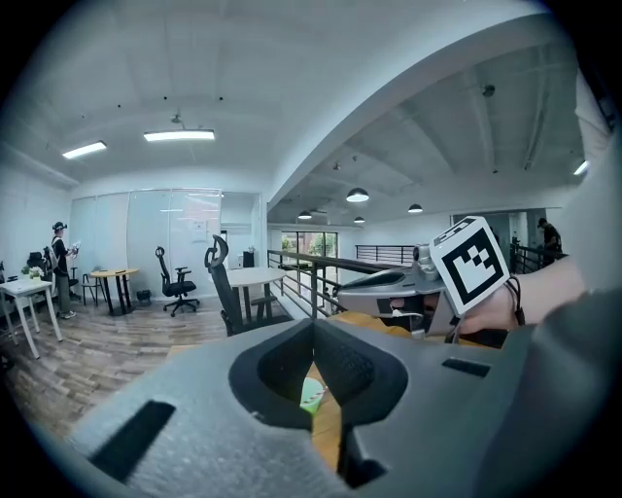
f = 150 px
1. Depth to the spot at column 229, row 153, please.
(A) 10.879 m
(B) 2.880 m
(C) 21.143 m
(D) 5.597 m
(B)
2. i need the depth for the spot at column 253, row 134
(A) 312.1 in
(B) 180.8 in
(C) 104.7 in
(C)
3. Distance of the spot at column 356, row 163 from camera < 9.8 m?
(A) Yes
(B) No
(A)
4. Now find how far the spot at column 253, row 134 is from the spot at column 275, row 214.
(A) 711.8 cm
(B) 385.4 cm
(B)
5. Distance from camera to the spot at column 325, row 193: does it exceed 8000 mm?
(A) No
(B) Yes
(A)
